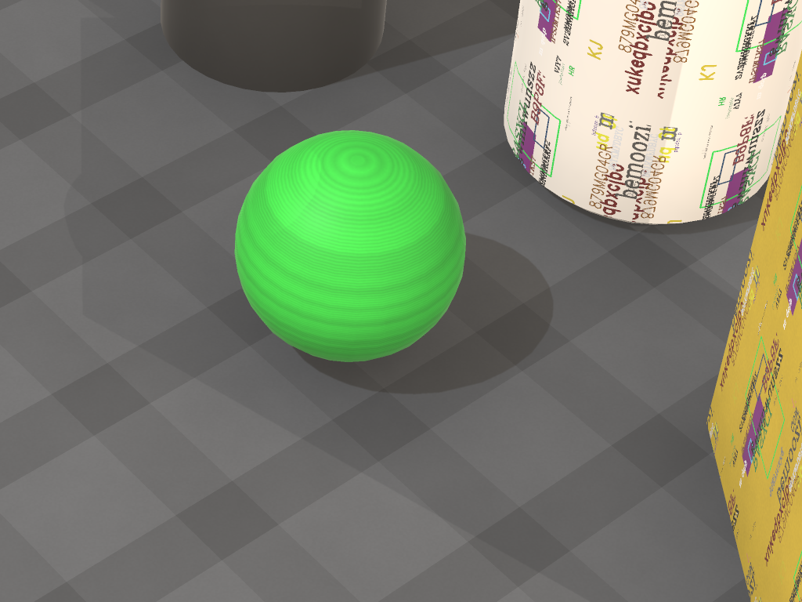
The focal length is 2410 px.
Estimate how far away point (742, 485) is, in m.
0.67
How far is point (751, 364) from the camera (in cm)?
65.4
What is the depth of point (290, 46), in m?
0.78
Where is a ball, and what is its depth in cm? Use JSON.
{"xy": [350, 246], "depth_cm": 66.3}
